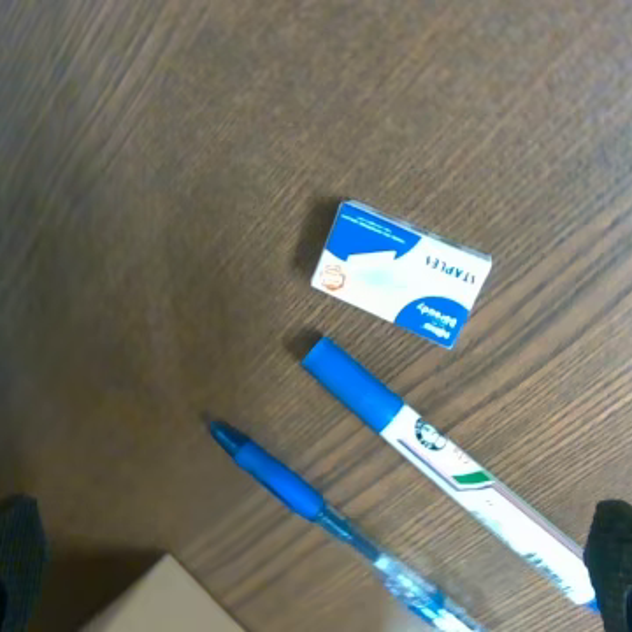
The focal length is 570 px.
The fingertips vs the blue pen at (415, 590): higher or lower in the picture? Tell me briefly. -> The fingertips are higher in the picture.
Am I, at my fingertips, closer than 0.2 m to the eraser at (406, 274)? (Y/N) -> Y
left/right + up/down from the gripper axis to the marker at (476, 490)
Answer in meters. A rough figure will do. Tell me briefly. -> It's 0.06 m right and 0.07 m down.
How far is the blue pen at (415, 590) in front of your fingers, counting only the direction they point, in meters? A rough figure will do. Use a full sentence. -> Counting only the direction the gripper points, the blue pen at (415, 590) is ahead of the jaw tips by 0.09 m.
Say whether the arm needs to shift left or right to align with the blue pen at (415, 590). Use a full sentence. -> Compared with the jaws, the blue pen at (415, 590) is off to the right.
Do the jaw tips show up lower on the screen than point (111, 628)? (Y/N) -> N.
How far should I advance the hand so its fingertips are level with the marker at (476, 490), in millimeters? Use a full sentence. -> The gripper's remaining advance to be level with the marker at (476, 490) is 84 mm.
